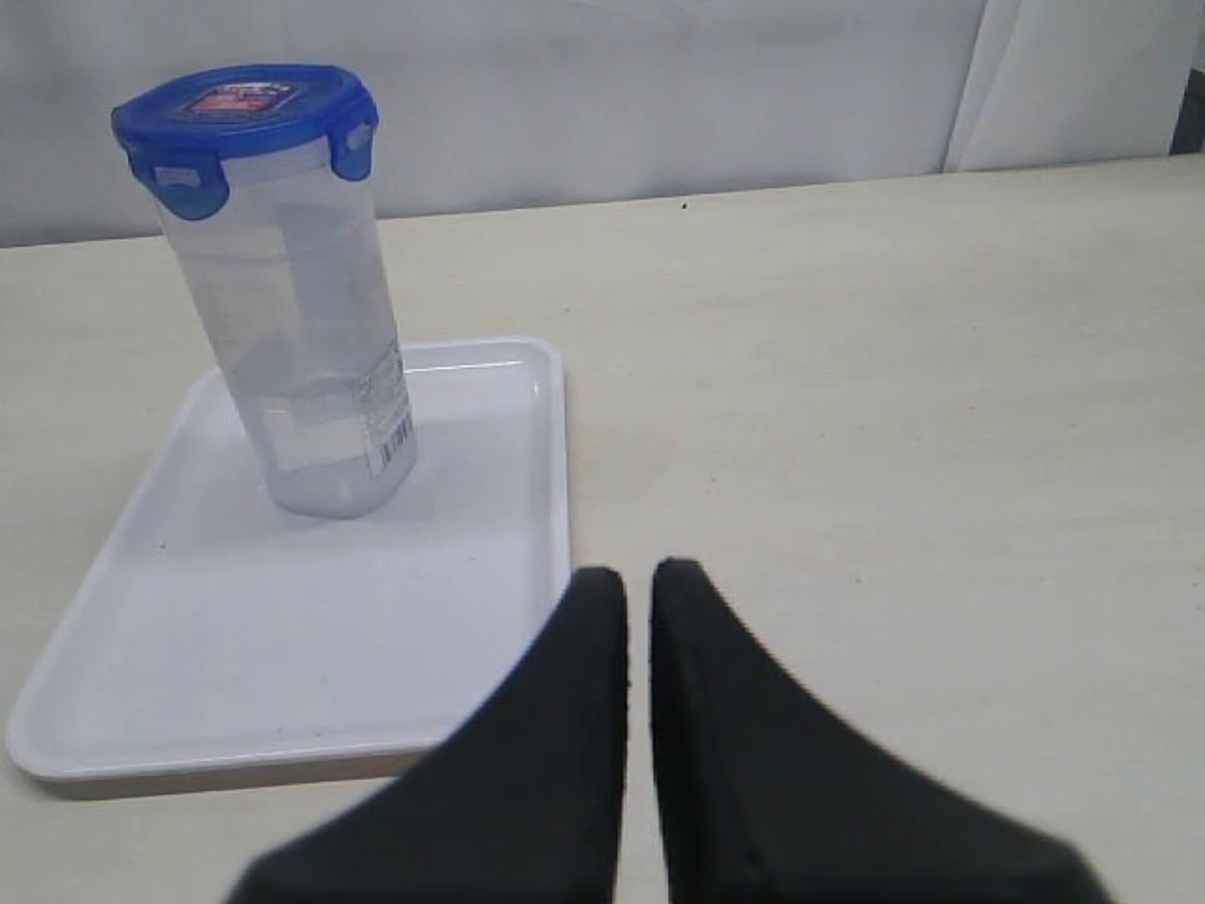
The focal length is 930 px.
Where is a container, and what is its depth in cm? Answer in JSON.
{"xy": [253, 155], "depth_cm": 30.5}
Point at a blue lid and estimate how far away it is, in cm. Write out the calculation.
Location: (198, 121)
Opposite edges: (131, 163), (372, 102)
Apparent size = √((372 - 131)² + (163 - 102)²) = 249 px
True size ≈ 8.2 cm
Depth = focal length × true size / apparent size = 930 × 8.2 / 249 = 30.6 cm
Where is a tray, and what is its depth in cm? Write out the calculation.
Location: (236, 631)
Opposite edges: (88, 577), (568, 535)
Apparent size = √((568 - 88)² + (577 - 535)²) = 482 px
True size ≈ 19.7 cm
Depth = focal length × true size / apparent size = 930 × 19.7 / 482 = 38.0 cm
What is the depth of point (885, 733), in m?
0.315
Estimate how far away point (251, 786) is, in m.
0.313
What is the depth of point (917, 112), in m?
0.690
